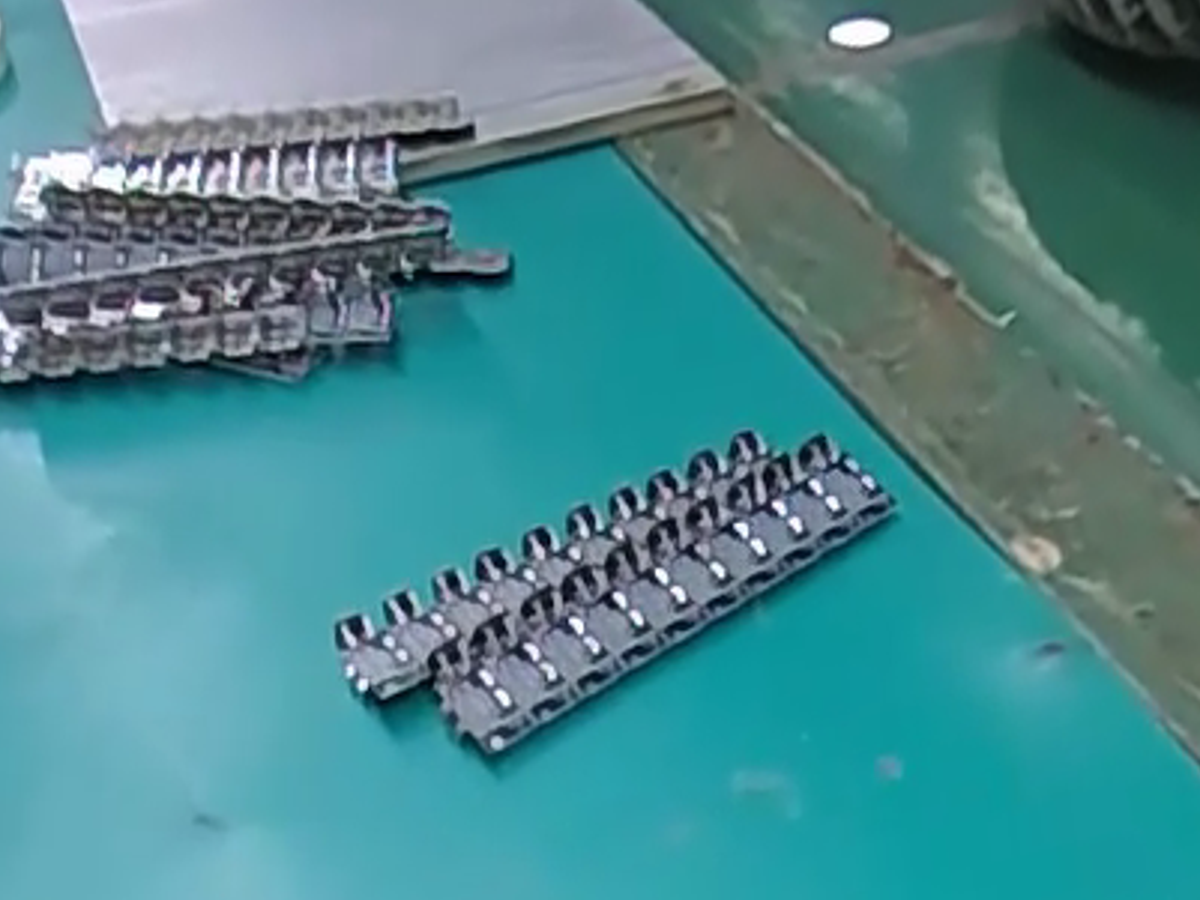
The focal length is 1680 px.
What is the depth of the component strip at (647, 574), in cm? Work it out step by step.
Endpoints: (363, 700), (861, 465)
Physical size ≈ 11.2 cm
Apparent size = √((861 − 363)² + (700 − 465)²) = 551 px
Depth = focal length × physical size ÷ apparent size = 1680 × 11.2 ÷ 551 = 34.1 cm
